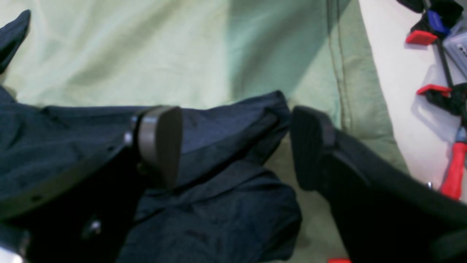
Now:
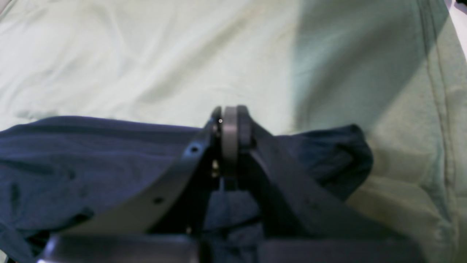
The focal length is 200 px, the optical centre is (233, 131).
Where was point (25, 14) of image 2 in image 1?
out of view
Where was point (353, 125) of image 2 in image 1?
[277, 91]
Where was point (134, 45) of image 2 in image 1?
[58, 25]
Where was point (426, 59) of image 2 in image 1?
[328, 37]
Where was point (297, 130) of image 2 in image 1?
[233, 99]
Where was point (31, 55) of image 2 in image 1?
out of view
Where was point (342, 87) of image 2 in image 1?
[268, 61]
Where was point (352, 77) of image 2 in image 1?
[275, 53]
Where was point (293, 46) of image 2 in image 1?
[225, 26]
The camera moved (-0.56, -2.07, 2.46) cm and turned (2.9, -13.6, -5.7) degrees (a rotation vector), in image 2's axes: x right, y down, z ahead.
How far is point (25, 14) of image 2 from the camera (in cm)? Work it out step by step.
In image 1: out of view, so can't triangulate
Depth by eye ≈ 37.8 cm
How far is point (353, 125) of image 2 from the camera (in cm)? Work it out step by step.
In image 1: (277, 91)
Lens distortion: small
Corrected for the turn = (277, 91) rotated by (-2.9, 13.6, 5.7) degrees = (334, 106)
Parallax in x = 334 - 353 = -19 px
Pixels from centre = 334 - 233 = 101 px
Depth = (focal length · move right - pixels from centre · move ahead) / parallax = (200 · (-0.56) - 101 · 2.46) / (-19) = (-112 - 248.46) / (-19) = -360.46 / (-19) = 19.0 cm
